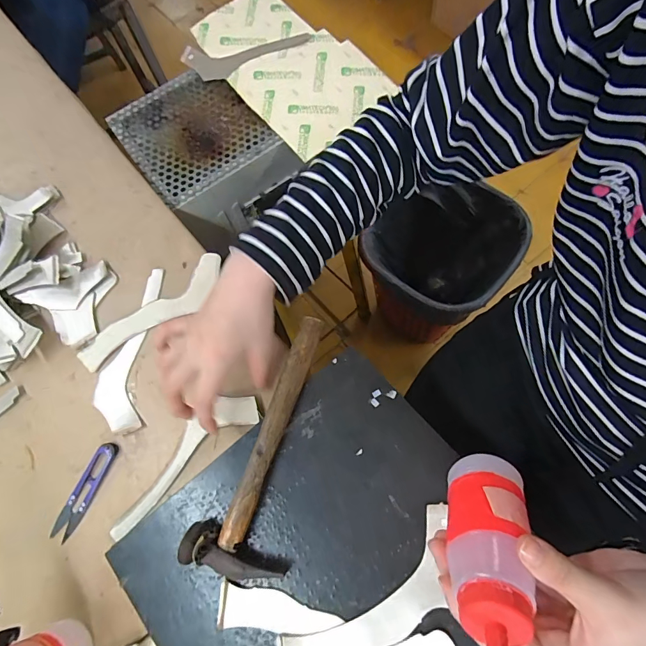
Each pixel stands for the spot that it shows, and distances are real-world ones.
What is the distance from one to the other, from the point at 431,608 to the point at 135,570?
25.7 centimetres

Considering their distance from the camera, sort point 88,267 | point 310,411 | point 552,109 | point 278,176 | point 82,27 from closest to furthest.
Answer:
point 552,109 → point 310,411 → point 88,267 → point 278,176 → point 82,27

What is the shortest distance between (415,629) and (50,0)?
4.628ft

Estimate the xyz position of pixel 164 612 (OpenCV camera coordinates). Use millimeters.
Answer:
(-136, 250, 320)

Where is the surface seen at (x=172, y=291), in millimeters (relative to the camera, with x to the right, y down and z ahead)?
(-175, -35, 455)

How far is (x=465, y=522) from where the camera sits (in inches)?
8.84

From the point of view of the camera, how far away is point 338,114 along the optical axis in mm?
549

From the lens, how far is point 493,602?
0.605 ft

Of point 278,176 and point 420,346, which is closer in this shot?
point 278,176

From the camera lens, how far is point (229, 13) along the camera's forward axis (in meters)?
0.621

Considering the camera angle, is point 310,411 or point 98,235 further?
point 98,235

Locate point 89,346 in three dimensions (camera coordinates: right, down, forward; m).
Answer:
(-0.262, 0.028, 0.437)

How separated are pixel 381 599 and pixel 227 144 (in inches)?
22.34

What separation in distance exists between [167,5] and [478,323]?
207.6cm

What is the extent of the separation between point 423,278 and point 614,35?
2.953 feet

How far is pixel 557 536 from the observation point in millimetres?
376

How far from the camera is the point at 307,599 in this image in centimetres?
31.4

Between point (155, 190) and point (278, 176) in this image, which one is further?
point (278, 176)

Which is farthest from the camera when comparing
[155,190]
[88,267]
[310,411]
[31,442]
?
[155,190]

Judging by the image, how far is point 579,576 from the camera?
194 mm

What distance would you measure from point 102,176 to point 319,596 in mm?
560

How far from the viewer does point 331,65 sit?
0.576 m

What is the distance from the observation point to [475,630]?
0.623 feet
